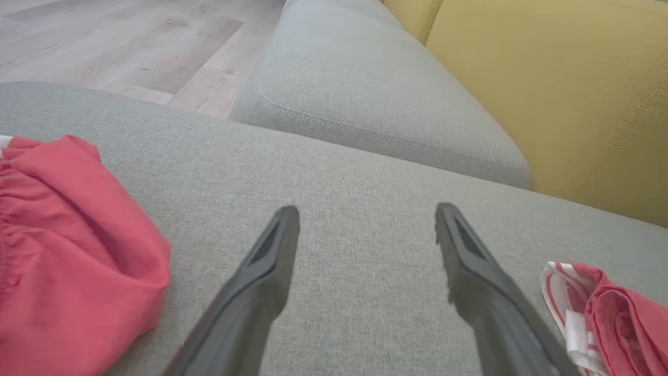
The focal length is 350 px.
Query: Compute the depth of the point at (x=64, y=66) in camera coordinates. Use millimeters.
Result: 1127 mm
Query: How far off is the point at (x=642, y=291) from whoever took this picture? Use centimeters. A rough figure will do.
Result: 30 cm
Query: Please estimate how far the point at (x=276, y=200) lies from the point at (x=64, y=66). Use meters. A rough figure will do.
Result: 1.24 m
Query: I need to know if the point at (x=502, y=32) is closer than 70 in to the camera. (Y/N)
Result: Y
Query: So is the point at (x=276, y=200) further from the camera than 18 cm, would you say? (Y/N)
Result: Y
